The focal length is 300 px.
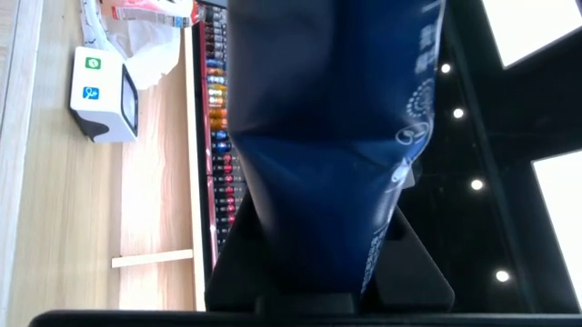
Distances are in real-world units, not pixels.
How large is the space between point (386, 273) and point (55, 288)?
370 millimetres

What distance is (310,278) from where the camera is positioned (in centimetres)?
6.6

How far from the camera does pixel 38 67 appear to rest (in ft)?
0.965

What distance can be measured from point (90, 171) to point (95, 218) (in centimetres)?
8.0

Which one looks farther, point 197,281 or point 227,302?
point 197,281

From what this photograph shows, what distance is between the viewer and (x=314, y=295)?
0.219 feet

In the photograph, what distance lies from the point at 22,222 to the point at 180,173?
0.549 meters

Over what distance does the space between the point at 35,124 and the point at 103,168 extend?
29.3 cm

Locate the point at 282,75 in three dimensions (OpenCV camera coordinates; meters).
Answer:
(-0.001, -0.014, 0.048)

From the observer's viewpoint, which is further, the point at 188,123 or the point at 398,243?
the point at 188,123

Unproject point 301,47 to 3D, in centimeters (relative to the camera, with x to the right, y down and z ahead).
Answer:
(0.2, -1.8, 4.6)

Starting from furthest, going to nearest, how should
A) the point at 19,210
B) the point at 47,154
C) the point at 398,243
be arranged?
the point at 47,154, the point at 19,210, the point at 398,243

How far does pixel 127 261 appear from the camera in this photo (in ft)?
1.969

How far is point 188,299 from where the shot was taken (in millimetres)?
686

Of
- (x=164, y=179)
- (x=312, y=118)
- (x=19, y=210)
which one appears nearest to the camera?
(x=312, y=118)

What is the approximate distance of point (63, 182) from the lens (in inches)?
13.61

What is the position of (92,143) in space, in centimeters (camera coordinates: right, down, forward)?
(-32.2, -3.1, 48.4)

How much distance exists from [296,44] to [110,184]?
670mm

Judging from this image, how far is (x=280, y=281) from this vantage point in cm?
6.9

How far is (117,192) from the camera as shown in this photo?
26.57 inches

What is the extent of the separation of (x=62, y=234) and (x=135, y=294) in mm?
396

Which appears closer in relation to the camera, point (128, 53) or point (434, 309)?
point (434, 309)

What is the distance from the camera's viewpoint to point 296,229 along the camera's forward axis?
0.059 meters
